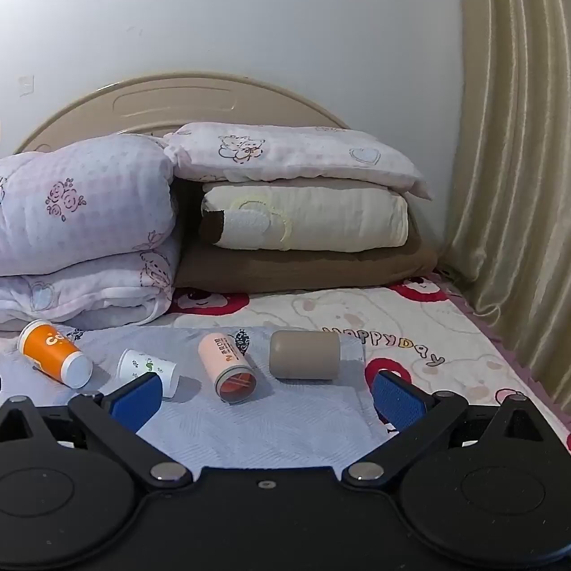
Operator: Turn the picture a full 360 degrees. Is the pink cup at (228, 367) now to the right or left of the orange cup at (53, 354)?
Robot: right
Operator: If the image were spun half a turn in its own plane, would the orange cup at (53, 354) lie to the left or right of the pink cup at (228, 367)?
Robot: right
